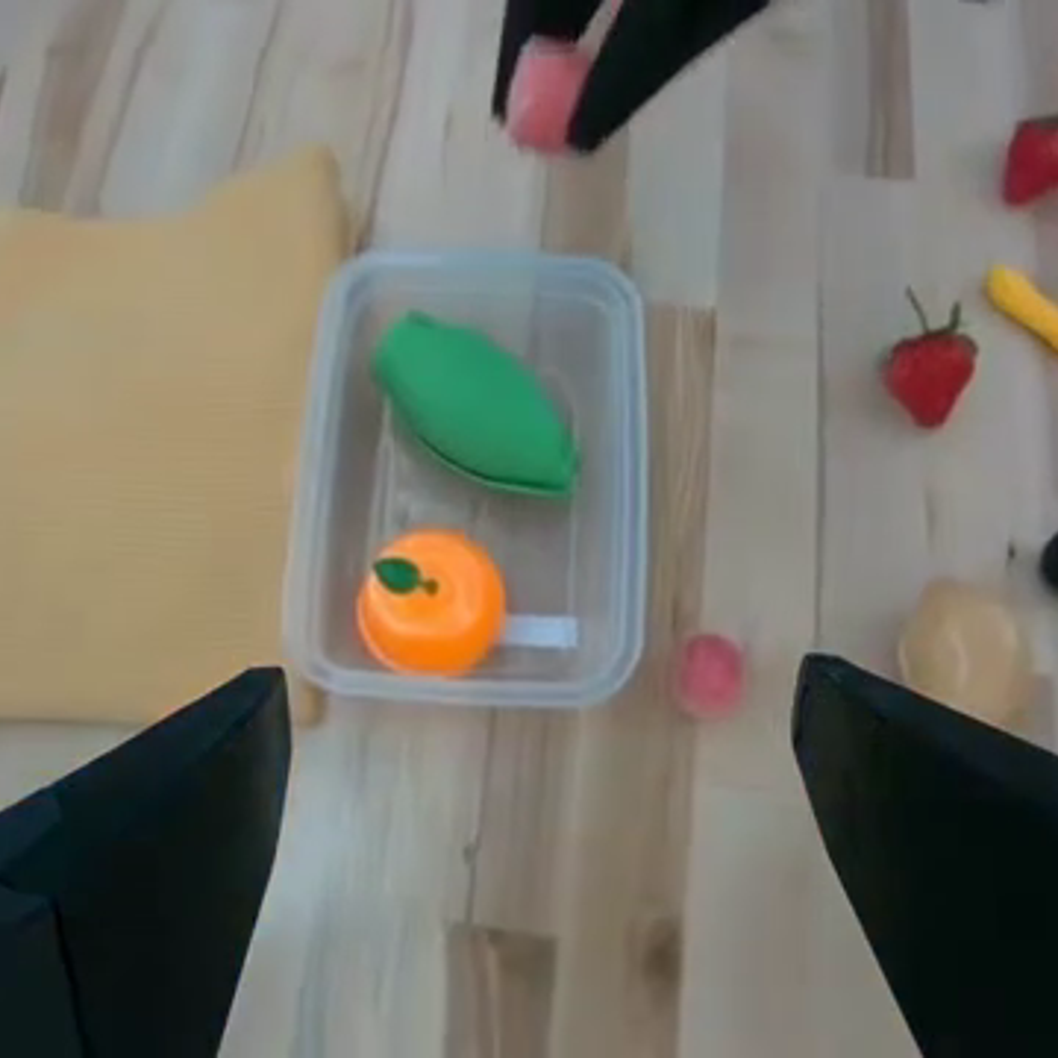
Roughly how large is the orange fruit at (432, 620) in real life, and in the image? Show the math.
Actual span ≈ 5.0 cm
Endpoints: (432, 530), (432, 674)
Span in pixels = 674 − 530 = 144 px
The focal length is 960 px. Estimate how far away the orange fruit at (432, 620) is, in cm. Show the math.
Depth = focal length × actual span / span in pixels = 960 × 5.0 / 144 = 33.3 cm
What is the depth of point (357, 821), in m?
0.351
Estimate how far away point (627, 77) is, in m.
0.254
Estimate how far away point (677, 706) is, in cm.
36.2
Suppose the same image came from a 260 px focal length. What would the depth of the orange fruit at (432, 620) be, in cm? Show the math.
Depth = focal length × actual span / span in pixels = 260 × 5.0 / 144 = 9.0 cm
